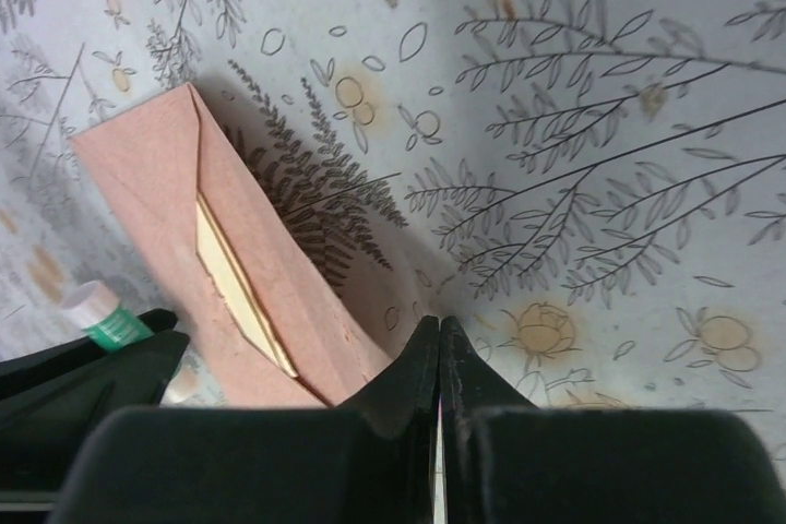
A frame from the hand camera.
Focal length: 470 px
Tell me how long the green-and-white glue stick is, end to end. Give it in cm.

3.3 cm.

